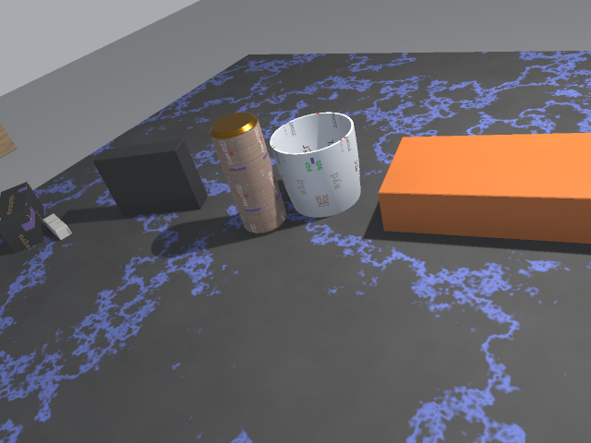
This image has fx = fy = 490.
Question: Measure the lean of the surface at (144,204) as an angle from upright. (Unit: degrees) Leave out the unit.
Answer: 0

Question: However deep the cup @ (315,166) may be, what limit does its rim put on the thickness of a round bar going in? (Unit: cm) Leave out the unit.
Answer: 9.2

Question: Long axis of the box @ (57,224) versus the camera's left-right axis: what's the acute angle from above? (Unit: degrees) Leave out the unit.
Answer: 47

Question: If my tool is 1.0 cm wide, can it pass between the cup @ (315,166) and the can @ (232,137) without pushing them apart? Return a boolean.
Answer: false

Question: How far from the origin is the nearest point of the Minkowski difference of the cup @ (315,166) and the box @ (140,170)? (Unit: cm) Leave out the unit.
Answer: 12.3

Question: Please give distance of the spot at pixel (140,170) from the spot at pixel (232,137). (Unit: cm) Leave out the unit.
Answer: 18.9

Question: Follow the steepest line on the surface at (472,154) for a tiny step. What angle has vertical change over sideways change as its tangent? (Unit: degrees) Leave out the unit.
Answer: 0

